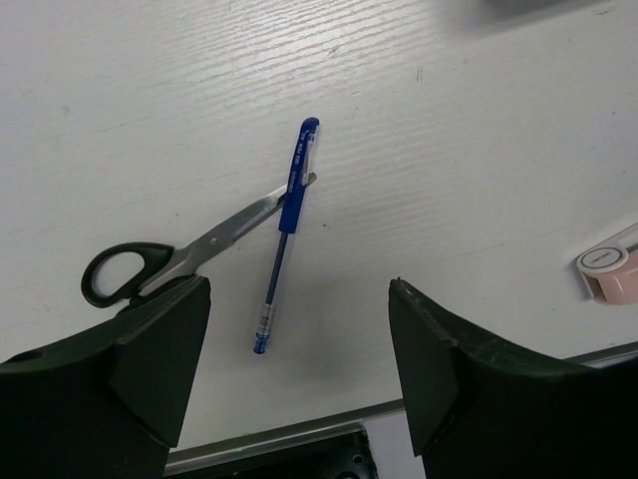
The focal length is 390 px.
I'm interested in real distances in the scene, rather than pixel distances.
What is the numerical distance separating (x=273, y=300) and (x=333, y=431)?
0.11 metres

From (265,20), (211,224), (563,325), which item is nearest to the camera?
(265,20)

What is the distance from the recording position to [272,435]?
27.9cm

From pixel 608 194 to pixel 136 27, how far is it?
0.29 meters

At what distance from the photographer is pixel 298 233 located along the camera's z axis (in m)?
0.24

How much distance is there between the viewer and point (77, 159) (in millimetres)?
224

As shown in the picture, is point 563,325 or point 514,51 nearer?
point 514,51

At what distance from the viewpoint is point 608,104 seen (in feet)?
0.72

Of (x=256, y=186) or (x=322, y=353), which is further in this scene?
(x=322, y=353)

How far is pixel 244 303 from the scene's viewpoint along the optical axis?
0.822 feet

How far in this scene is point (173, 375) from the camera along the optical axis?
0.371 ft

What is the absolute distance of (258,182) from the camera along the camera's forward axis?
22.9 cm

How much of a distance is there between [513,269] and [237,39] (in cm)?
21.3

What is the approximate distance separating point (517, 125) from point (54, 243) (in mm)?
285

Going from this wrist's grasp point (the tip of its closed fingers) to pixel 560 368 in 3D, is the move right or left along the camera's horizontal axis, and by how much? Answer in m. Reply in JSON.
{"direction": "right", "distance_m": 0.047}

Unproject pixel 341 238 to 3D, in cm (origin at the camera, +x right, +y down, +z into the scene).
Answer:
(1.8, -0.3, 23.9)

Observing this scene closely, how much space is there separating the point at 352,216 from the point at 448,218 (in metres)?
0.06

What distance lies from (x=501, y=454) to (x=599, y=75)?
236 mm

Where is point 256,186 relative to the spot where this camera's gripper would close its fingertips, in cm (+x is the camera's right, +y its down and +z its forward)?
(-2.7, -5.0, 8.0)

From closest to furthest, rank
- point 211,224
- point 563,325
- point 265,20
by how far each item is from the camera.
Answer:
1. point 265,20
2. point 211,224
3. point 563,325

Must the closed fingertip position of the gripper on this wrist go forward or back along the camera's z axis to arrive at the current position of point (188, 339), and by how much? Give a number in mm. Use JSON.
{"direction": "back", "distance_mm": 23}

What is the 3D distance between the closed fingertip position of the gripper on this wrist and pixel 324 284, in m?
0.10

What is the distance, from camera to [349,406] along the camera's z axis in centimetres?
27.3

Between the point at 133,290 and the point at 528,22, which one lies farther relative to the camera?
the point at 133,290

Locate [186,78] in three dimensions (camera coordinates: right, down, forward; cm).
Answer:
(-6.8, -9.0, 21.3)

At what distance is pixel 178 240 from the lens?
0.24 metres

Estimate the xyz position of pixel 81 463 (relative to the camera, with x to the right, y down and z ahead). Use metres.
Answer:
(-0.044, 0.042, 0.074)
